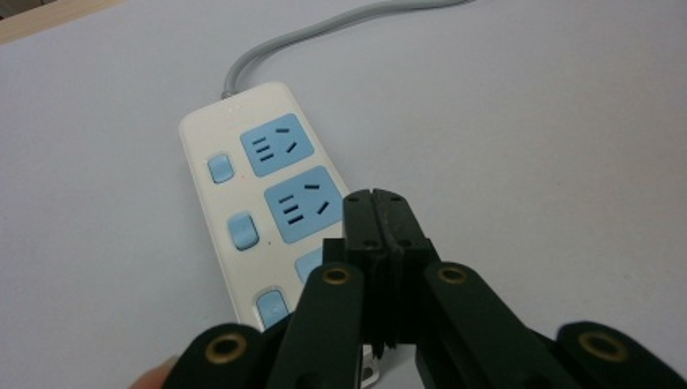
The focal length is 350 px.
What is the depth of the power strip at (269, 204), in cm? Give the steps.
Actual size ≈ 7.0 cm
Endpoints: (207, 225), (341, 181)
Size in the image = √((341 - 207)² + (225 - 181)²) = 141 px
Distance from the camera = focal length · actual size / size in the image = 350 · 7.0 / 141 = 17.4 cm
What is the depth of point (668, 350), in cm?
16.0
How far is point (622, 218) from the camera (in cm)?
19.2
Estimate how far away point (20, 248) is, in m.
0.208
